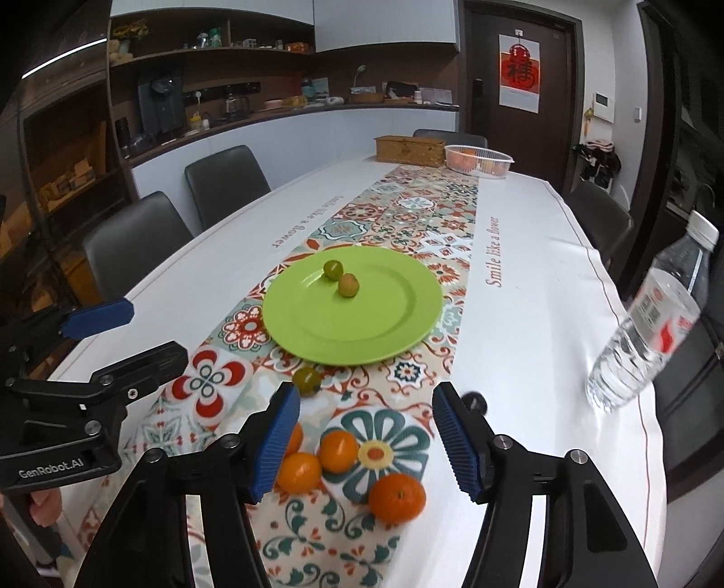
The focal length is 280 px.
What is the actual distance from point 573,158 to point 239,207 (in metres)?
2.292

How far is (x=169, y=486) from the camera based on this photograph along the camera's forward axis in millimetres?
53

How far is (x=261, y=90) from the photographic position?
4.705 ft

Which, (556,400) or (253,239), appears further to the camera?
(253,239)

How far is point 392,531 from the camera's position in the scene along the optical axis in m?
0.160

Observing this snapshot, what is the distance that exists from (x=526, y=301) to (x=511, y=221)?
289mm

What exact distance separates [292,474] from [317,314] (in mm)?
195

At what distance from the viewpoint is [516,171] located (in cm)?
187.1

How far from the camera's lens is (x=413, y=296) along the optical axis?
339 mm

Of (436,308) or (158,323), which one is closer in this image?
(436,308)

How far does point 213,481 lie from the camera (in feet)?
0.185

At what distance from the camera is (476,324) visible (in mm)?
315

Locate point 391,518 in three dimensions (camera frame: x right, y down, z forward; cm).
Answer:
(1.7, 14.2, 15.3)

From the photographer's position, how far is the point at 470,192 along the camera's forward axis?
0.677m

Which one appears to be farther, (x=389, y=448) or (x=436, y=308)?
(x=436, y=308)

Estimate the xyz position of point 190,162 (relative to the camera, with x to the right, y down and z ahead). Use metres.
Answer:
(-0.722, -0.615, 0.860)

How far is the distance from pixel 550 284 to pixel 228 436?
17.80 inches

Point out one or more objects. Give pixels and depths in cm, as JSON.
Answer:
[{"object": "oranges", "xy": [338, 451], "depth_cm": 19.0}]
